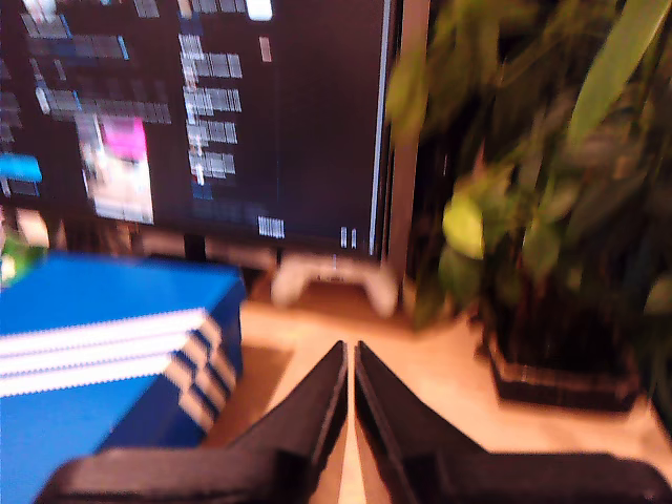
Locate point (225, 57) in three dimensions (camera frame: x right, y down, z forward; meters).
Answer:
(-0.103, -0.172, 0.424)

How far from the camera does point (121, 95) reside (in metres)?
0.47

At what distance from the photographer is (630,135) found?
33.6 cm

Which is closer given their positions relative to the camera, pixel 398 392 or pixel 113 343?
pixel 398 392

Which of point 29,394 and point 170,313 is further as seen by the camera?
point 170,313

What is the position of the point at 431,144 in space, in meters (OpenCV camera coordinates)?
(0.096, -0.117, 0.517)

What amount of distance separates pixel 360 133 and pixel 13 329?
1.024 ft

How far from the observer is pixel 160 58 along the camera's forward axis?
441mm

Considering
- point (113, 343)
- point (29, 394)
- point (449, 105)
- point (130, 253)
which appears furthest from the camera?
point (130, 253)

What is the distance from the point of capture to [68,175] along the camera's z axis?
0.52 metres

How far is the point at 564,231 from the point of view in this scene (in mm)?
366

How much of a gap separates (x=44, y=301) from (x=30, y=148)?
22.1 cm

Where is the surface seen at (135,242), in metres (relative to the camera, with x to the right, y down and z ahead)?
(-0.304, -0.015, 0.706)

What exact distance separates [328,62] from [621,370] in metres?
0.39

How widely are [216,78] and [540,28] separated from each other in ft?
0.95

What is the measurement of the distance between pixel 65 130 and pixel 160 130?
4.50 inches

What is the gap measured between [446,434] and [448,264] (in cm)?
35.8

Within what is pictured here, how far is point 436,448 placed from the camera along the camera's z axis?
0.255 ft

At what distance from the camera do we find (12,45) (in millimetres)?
479

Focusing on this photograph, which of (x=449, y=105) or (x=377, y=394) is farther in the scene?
(x=449, y=105)

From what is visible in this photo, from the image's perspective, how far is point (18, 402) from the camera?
291 millimetres

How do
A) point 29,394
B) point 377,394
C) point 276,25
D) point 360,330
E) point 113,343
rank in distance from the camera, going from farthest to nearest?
1. point 360,330
2. point 276,25
3. point 113,343
4. point 29,394
5. point 377,394

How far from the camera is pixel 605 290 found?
0.41 metres
